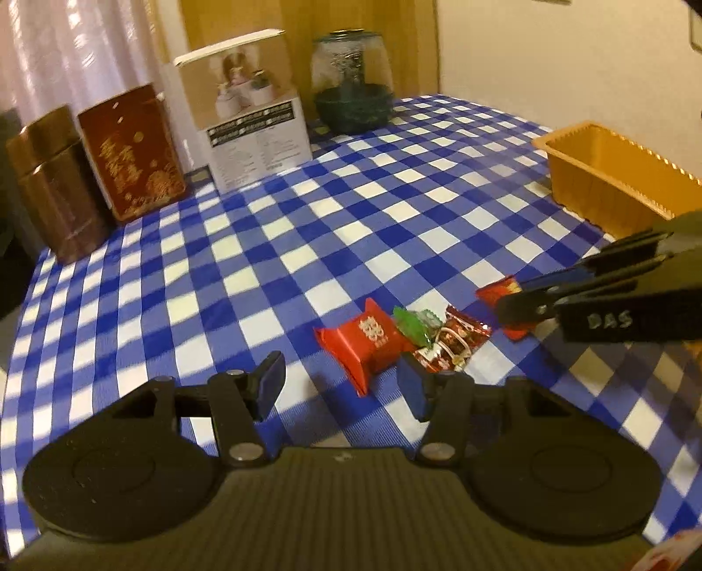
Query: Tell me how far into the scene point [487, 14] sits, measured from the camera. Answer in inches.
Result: 16.8 inches.
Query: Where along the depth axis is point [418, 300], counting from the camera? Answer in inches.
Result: 9.1 inches.
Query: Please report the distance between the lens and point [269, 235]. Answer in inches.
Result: 12.3 inches.
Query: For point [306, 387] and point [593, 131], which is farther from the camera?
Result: Point [593, 131].
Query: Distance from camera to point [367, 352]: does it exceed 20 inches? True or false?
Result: False.
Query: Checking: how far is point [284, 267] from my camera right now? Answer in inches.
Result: 10.9 inches.
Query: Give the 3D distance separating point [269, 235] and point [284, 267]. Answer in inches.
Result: 2.1 inches.
